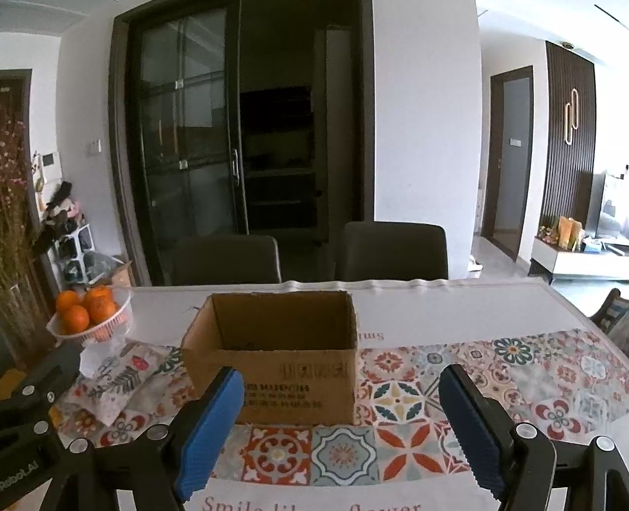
Which object lies further away from the lens, the surface at (x=426, y=52) or the surface at (x=290, y=422)?
I think the surface at (x=426, y=52).
What's the z-distance of the surface at (x=356, y=217) from the camera?
I'd say 183 cm.
Which is the far one, the surface at (x=399, y=488) or the surface at (x=104, y=129)?
It would be the surface at (x=104, y=129).
What's the distance to the surface at (x=140, y=144) from the camera position?
It's roughly 161 cm from the lens.
